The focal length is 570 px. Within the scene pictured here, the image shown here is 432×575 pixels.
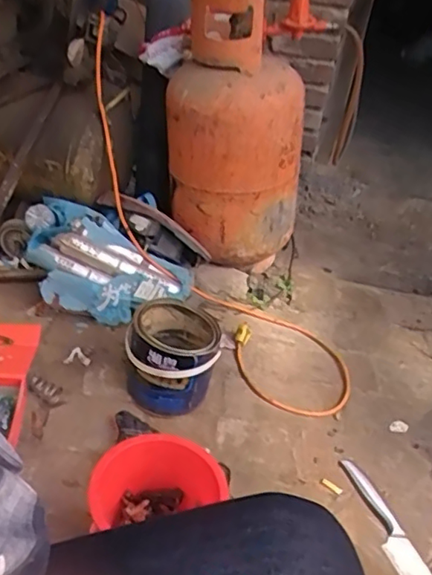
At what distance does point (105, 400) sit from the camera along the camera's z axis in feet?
3.420

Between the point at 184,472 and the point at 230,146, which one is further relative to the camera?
the point at 230,146

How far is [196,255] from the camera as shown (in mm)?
1246

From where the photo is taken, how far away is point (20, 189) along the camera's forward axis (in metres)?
1.321

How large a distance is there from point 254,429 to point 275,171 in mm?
562

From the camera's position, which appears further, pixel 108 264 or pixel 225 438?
pixel 108 264

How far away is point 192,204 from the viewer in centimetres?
130.7

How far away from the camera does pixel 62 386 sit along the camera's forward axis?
3.459 feet

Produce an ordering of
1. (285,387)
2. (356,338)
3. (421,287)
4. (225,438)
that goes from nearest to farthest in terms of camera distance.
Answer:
(225,438) < (285,387) < (356,338) < (421,287)

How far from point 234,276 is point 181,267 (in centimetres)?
19.2

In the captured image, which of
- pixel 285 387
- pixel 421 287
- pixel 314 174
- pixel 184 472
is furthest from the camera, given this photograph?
pixel 314 174

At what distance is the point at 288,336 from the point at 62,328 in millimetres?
489

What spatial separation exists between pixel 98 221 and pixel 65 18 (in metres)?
0.545

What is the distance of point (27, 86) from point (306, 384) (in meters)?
0.901

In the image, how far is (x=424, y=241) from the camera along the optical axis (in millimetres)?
1660

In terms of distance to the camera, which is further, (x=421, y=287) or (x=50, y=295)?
(x=421, y=287)

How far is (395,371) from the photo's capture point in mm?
1203

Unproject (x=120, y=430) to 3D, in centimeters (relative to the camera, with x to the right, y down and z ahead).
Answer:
(-16.1, 24.1, 95.5)

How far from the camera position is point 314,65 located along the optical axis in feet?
4.866

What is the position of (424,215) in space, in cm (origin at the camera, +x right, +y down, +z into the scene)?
(60.1, -20.8, 167.8)

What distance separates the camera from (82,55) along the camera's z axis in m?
1.202

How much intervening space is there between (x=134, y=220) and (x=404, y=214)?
0.849 meters

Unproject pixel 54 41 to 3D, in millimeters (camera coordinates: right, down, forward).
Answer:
(-402, -612, 1395)
